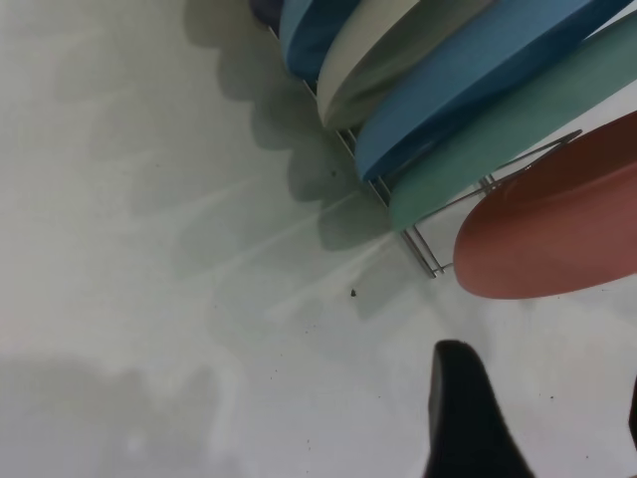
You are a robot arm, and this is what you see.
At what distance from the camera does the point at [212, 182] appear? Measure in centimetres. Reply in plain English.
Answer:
The point at [212, 182] is at a depth of 36.1 centimetres.
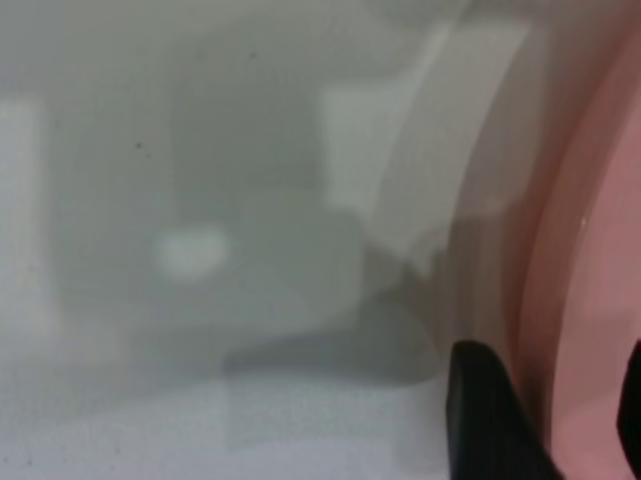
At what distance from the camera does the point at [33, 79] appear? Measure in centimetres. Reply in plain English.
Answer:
The point at [33, 79] is at a depth of 9.2 centimetres.
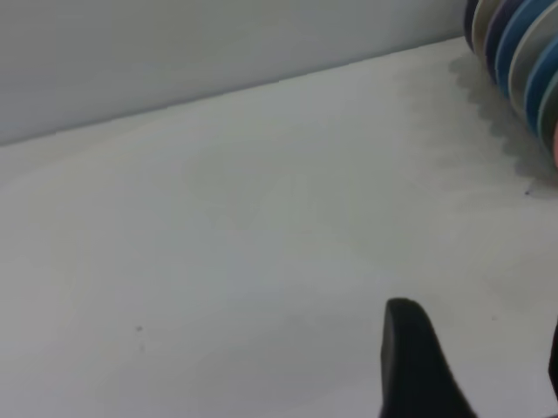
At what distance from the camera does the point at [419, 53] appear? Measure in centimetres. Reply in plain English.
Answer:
The point at [419, 53] is at a depth of 81.3 centimetres.
